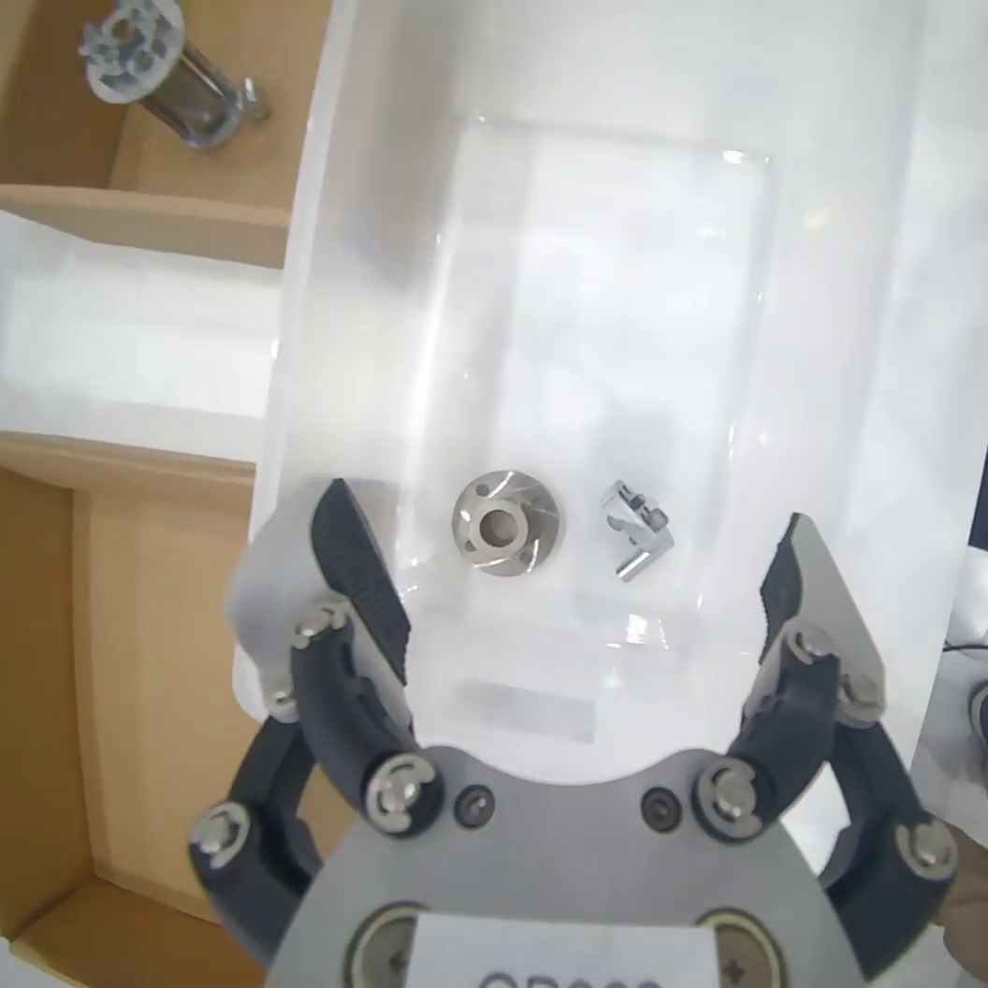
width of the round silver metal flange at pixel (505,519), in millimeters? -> Probably around 56 millimeters.
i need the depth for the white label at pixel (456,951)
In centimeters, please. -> The camera is 4.8 centimeters from the white label at pixel (456,951).
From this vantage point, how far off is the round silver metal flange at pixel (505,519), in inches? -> It's roughly 9.0 inches from the lens.
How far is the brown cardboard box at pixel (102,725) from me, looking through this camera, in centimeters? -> Around 26.2 centimeters.
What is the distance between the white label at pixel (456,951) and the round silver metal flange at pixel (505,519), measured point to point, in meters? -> Around 0.187 meters, point to point.
